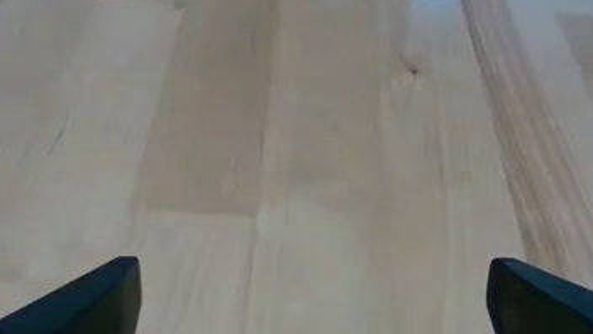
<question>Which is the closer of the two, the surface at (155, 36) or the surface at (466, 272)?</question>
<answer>the surface at (466, 272)</answer>
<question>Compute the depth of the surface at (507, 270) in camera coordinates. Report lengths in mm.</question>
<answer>103 mm</answer>
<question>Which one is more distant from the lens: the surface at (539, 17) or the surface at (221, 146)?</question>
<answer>the surface at (539, 17)</answer>
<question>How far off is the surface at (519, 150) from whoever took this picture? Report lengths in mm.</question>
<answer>225 mm</answer>
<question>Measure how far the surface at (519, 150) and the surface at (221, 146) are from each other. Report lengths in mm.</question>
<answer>119 mm</answer>
